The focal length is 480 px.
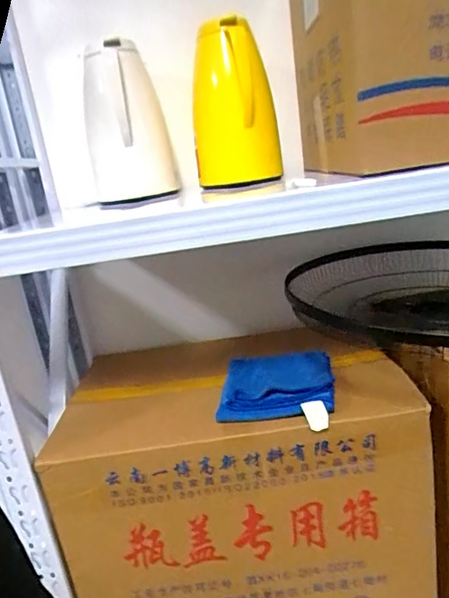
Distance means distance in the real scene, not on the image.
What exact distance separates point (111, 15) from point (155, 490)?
83.6 centimetres

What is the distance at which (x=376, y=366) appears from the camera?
32.01 inches

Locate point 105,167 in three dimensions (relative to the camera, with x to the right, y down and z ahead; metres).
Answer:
(-0.214, -0.236, 0.853)

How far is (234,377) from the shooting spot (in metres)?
0.79

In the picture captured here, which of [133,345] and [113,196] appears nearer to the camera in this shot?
[113,196]

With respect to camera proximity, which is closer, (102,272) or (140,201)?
(140,201)

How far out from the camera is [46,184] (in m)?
0.97

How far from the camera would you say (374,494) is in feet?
2.33

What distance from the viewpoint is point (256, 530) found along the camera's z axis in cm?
71.9

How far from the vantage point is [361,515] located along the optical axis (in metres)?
0.72

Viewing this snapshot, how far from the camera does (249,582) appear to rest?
2.441ft

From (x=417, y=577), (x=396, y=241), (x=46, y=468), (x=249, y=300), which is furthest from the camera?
(x=249, y=300)

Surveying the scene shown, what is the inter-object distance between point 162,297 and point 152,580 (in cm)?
54.9

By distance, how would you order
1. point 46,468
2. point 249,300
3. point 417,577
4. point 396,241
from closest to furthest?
point 46,468 < point 417,577 < point 396,241 < point 249,300

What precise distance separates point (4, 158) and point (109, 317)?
38.0 cm

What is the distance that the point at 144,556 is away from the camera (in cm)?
72.9

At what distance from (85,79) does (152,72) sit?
132mm

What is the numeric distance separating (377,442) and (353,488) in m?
0.09

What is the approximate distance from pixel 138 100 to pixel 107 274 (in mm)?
372

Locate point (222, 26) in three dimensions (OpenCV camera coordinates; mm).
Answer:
(-3, -460, 802)

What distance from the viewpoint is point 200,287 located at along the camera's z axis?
1073mm

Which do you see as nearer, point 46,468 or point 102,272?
point 46,468

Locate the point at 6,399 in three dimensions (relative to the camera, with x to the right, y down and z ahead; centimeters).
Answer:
(-30.0, 13.8, 65.5)
